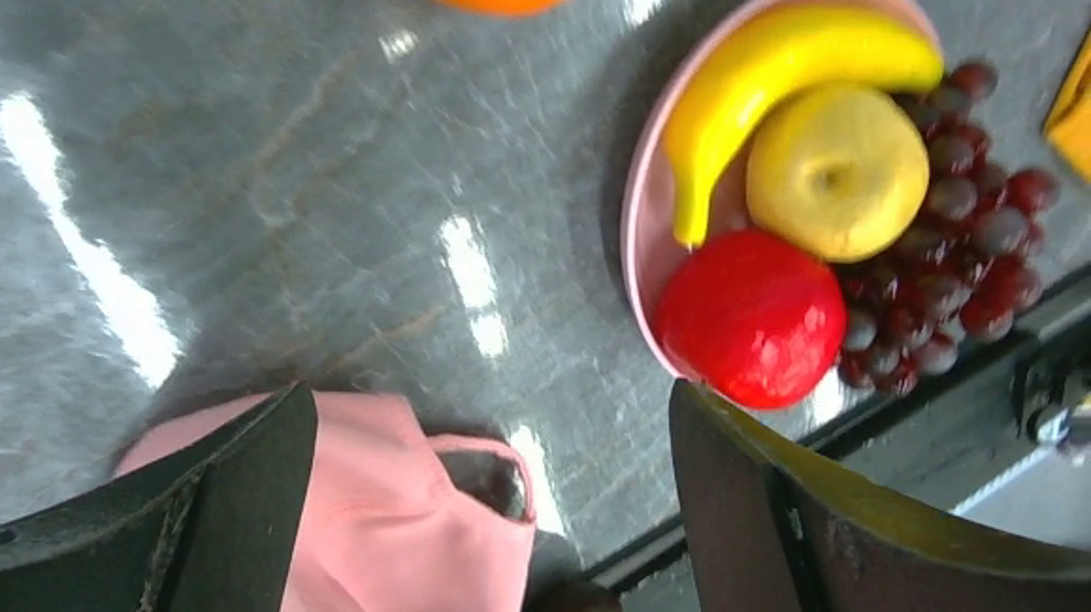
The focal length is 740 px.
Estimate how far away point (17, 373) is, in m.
0.246
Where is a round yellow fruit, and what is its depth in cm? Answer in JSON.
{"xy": [837, 164], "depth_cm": 29.1}
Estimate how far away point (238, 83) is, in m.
0.245
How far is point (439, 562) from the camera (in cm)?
32.4
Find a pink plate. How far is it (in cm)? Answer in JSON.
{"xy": [652, 257], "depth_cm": 32.6}
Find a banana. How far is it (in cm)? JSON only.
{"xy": [792, 49], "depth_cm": 28.9}
